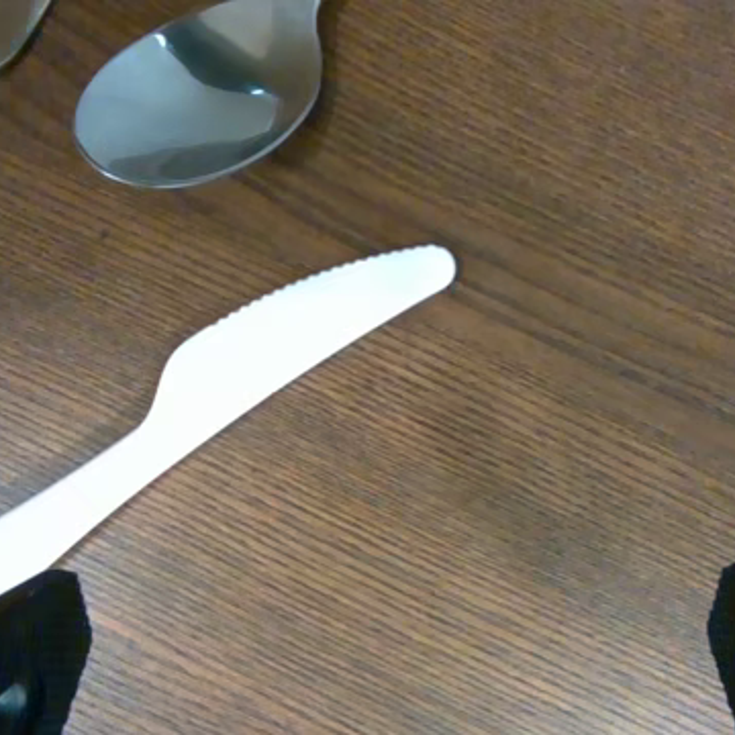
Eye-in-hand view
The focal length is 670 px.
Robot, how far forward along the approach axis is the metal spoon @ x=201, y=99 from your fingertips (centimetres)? 9.1 cm.
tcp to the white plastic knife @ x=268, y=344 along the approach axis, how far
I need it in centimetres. 7.6 cm.
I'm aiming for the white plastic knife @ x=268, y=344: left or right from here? Left.
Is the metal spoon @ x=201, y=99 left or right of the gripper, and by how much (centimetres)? 4.6 cm left.
